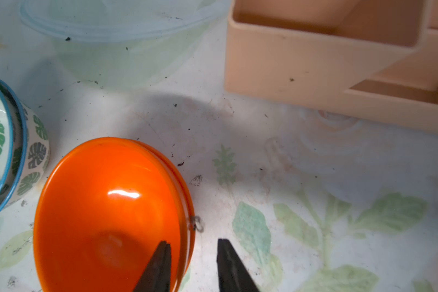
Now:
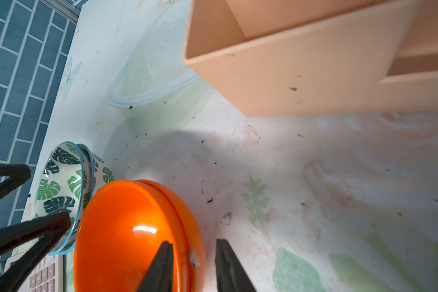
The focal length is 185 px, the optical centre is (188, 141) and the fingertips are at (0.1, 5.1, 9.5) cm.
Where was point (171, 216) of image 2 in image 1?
[176, 181]
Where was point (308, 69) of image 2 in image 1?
[318, 69]
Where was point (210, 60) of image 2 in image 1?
[260, 33]
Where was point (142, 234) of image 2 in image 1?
[118, 198]
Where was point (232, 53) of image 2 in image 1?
[284, 36]
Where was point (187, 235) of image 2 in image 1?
[188, 202]
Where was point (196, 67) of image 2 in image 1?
[238, 33]
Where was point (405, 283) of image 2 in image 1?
[311, 217]
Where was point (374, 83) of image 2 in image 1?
[340, 91]
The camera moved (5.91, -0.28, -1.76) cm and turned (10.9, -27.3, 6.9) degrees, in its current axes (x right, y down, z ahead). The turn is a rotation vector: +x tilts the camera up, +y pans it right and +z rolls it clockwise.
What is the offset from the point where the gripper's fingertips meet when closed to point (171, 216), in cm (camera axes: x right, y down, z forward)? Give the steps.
In image 1: (176, 181)
Lens distortion: small
Without the rotation = (176, 181) rotated by (-10.9, 27.3, -6.9) degrees = (280, 222)
Shift in x = 280 - 171 = 109 px
Pixels from centre = 280 - 188 = 92 px
Depth = (focal length × move right - pixels from centre × move ahead) / shift = (185 × 5.91 - 92 × (-1.76)) / 109 = (1093.35 - (-161.92)) / 109 = 1255.27 / 109 = 11.5 cm
Right of the camera ≈ -1.1 cm
Down from the camera ≈ 4.3 cm
Offset = (right, down, depth) - fingertips = (-1.1, 4.3, 11.5) - (0.1, 5.1, 9.5) = (-1.2, -0.8, 2.0) cm
Between the fingers? no
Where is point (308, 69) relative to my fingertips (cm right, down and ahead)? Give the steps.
In image 1: (318, 69)
Lens distortion: small
Without the rotation = (318, 69) rotated by (-10.9, 27.3, -6.9) degrees = (493, 44)
Shift in x = 493 - 308 = 185 px
Pixels from centre = 493 - 188 = 305 px
Depth = (focal length × move right - pixels from centre × move ahead) / shift = (185 × 5.91 - 305 × (-1.76)) / 185 = (1093.35 - (-536.8)) / 185 = 1630.15 / 185 = 8.8 cm
Right of the camera = (x - centre x) × depth / focal length = (308 - 188) × 8.8 / 185 = 5.7 cm
Down from the camera = (y - centre y) × depth / focal length = (69 - 141) × 8.8 / 185 = -3.4 cm
Offset = (right, down, depth) - fingertips = (5.7, -3.4, 8.8) - (0.1, 5.1, 9.5) = (5.6, -8.5, -0.7) cm
Between the fingers? no
